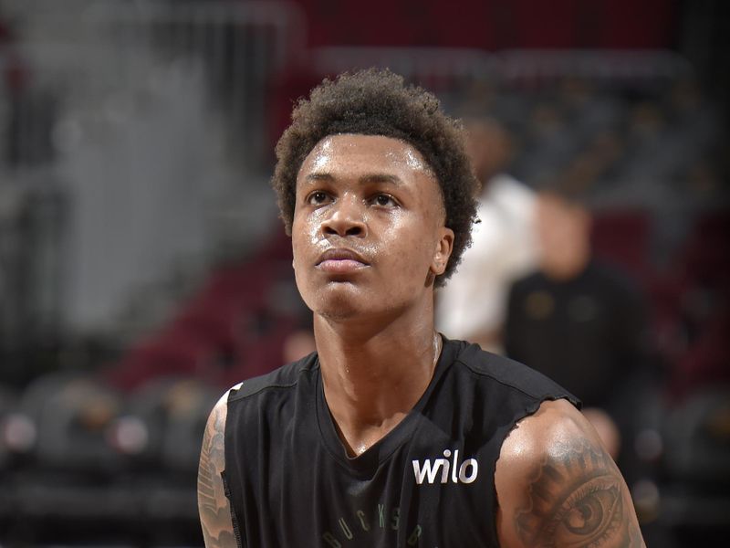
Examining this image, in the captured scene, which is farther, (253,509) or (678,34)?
(678,34)

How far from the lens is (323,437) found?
4.53 metres

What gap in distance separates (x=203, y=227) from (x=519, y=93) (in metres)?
3.58

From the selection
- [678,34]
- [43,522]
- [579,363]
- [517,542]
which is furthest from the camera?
[678,34]

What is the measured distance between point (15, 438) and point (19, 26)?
10.8 m

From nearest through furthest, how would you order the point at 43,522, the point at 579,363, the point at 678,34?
the point at 579,363 < the point at 43,522 < the point at 678,34

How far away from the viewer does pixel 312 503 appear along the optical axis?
4.43m

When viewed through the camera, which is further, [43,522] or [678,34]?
[678,34]

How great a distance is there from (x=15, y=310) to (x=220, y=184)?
2576 millimetres

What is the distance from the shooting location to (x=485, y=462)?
4.12 meters

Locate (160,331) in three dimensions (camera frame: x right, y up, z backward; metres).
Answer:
(-1.66, -0.47, -17.75)

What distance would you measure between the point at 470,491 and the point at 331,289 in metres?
0.47

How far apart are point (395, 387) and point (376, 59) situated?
680 inches

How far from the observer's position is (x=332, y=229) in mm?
4258

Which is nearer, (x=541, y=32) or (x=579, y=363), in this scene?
(x=579, y=363)

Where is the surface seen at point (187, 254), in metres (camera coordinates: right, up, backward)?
(-1.53, 0.17, -18.84)

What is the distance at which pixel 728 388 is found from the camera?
13.5 meters

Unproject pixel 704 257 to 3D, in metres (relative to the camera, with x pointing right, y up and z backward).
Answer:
(2.66, 0.13, -17.11)

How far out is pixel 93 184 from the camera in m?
18.4

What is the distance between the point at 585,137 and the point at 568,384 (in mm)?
10962

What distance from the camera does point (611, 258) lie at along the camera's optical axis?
1652 cm

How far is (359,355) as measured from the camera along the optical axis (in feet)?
14.6

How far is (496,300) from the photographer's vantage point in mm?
9687
